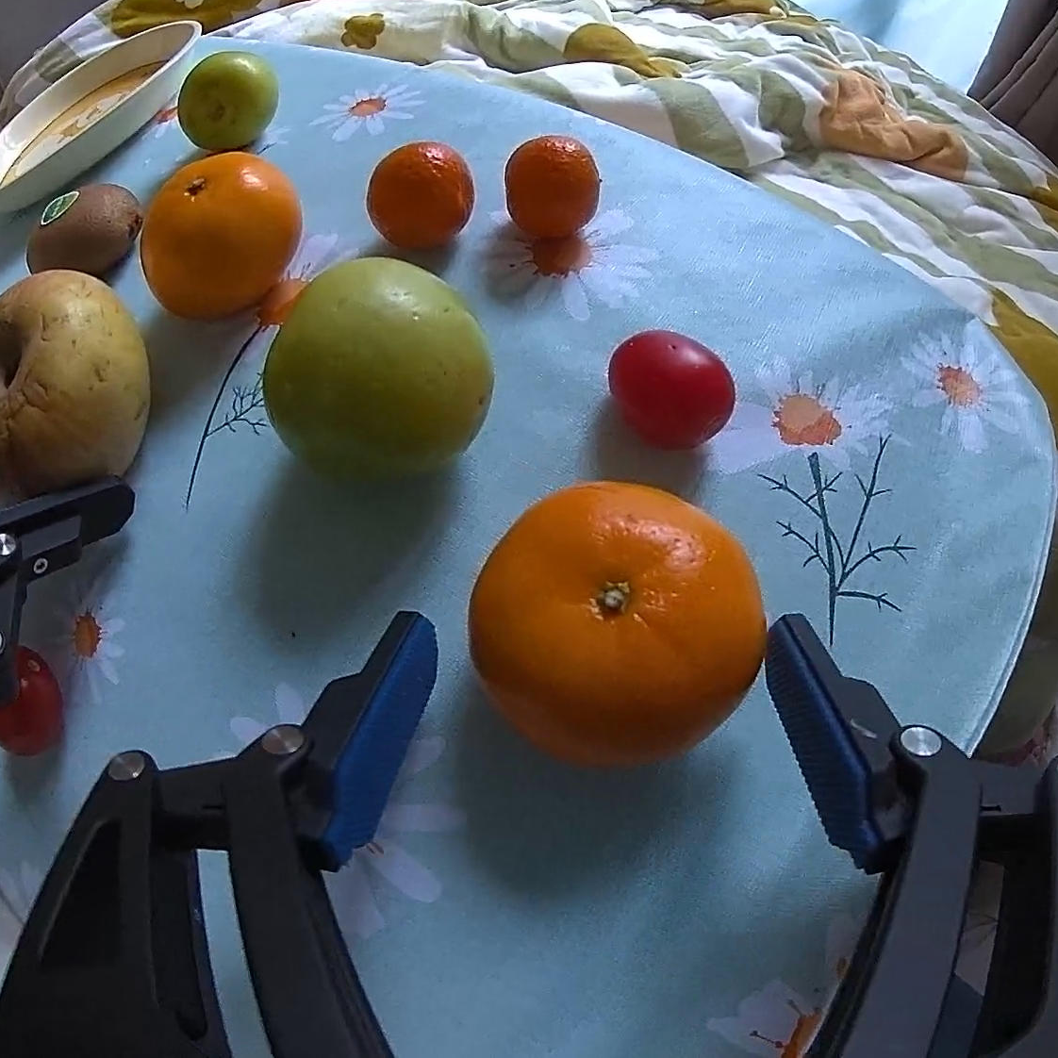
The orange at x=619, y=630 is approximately fifty-three millimetres in width.
